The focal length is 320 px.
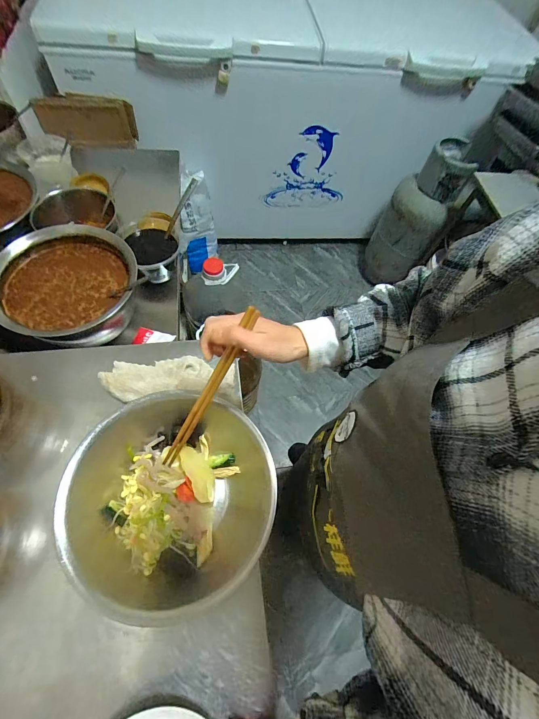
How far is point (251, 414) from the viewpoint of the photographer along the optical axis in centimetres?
137.8

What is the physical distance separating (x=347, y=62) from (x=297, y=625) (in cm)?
207.5

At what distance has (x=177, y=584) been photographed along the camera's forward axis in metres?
0.454

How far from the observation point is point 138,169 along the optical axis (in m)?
1.241

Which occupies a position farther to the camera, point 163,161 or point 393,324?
point 163,161

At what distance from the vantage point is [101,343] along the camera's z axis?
0.734m

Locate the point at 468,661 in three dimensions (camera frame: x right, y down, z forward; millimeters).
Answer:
(108, 165, 175)

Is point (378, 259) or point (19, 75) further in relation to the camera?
point (378, 259)

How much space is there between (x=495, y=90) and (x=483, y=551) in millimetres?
1912

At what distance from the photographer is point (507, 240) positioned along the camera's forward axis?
0.775 feet

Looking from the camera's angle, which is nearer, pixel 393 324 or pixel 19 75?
pixel 393 324

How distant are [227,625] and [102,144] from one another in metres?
1.503

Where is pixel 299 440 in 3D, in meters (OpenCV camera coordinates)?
(0.130, 0.352, 1.386)

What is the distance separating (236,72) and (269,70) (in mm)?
122

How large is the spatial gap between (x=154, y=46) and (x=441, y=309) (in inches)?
50.37

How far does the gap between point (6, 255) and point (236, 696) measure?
81.5 cm

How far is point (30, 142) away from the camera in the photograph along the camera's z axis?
1006mm

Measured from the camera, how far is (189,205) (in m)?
1.352

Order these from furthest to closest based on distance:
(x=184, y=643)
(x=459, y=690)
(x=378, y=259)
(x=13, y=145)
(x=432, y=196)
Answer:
(x=378, y=259), (x=432, y=196), (x=13, y=145), (x=184, y=643), (x=459, y=690)

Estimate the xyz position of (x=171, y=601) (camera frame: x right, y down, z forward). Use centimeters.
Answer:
(-13.2, 32.8, 43.5)

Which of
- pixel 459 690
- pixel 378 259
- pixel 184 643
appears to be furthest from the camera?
pixel 378 259

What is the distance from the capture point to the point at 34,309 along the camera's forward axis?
2.210ft

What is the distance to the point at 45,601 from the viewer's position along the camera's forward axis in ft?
1.504
